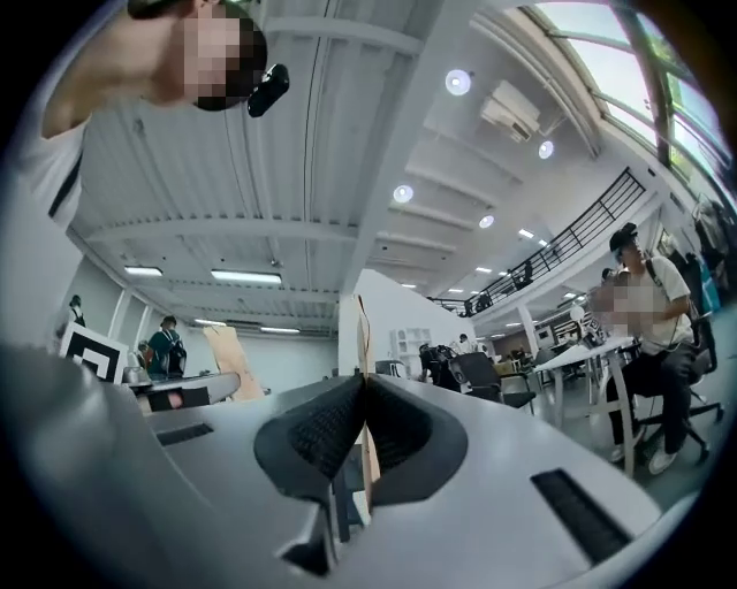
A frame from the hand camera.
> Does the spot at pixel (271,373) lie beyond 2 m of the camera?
yes
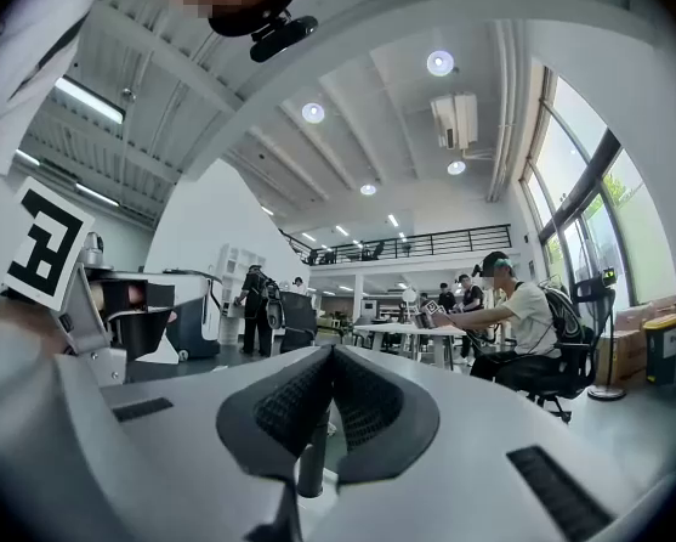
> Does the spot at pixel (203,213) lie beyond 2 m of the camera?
yes
